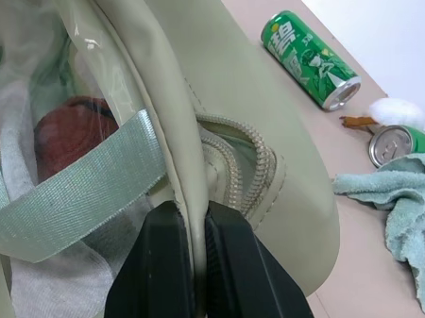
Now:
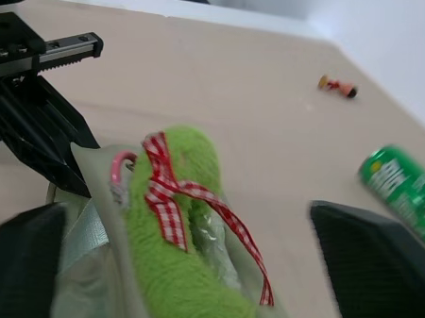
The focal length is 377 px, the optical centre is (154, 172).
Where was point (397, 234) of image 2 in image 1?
on the gripper
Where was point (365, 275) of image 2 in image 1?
on the gripper
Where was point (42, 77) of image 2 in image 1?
out of view
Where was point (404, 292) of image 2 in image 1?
on the gripper
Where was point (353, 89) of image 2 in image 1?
out of view
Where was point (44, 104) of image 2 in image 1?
out of view
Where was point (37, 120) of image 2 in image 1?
out of view
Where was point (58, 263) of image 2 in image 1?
on the gripper
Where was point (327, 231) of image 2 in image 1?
on the gripper
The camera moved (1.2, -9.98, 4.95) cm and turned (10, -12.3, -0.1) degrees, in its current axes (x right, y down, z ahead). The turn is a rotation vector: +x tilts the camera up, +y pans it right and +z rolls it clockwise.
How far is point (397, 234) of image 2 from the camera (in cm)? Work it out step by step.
In image 1: it moves with the camera, so can't triangulate
Depth by eye ≈ 7.5 cm
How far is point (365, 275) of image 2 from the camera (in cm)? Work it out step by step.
In image 1: it moves with the camera, so can't triangulate
Depth by eye ≈ 7.8 cm
